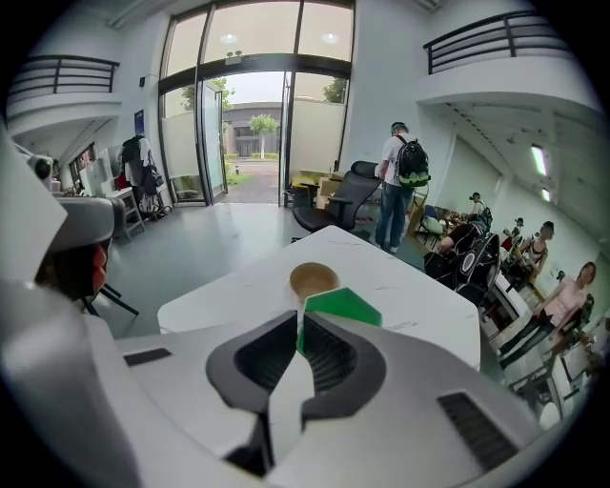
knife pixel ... not in frame
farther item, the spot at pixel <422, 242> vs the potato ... potato not visible
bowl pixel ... <313, 278>
